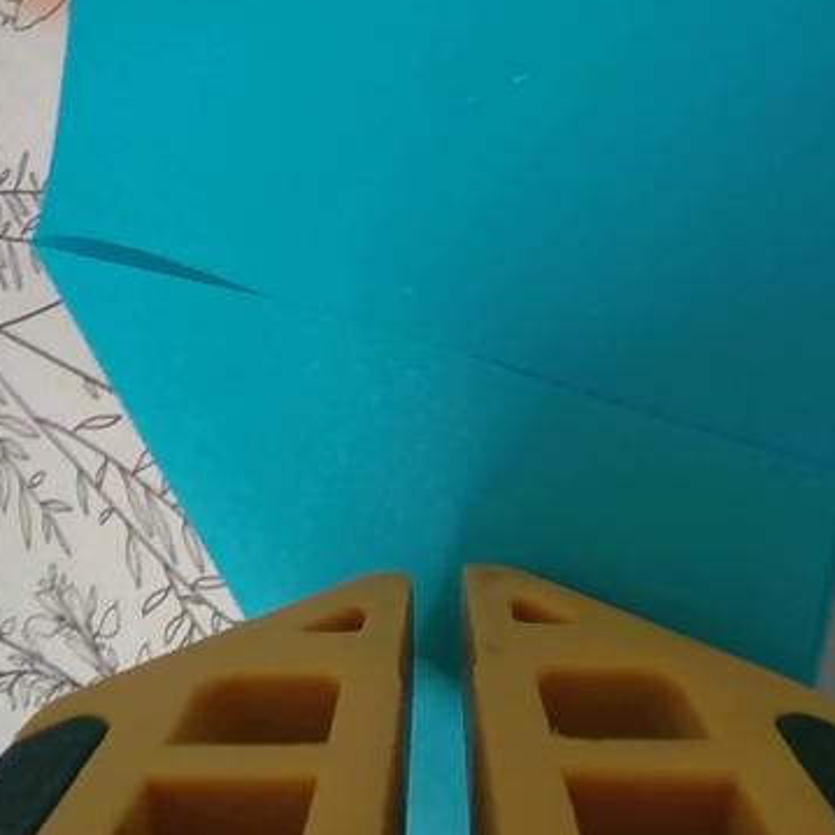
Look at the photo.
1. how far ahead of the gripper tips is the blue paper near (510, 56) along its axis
About 1.8 centimeters.
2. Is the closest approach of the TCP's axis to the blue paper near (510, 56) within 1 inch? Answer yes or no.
No.
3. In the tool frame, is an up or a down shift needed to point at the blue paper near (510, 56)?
Up.
